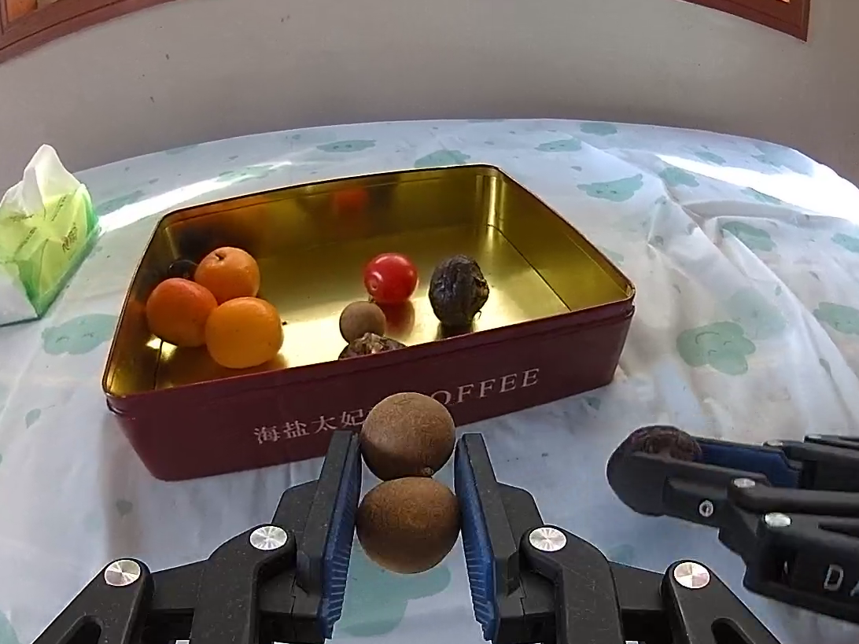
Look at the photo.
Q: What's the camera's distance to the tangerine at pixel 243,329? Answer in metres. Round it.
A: Maybe 0.23 metres.
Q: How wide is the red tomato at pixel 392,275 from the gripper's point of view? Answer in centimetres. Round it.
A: Something like 3 centimetres.
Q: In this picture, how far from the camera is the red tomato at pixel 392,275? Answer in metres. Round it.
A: Depth: 0.27 metres.
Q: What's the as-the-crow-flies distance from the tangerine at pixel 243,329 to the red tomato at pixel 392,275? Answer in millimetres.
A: About 87 millimetres apart.
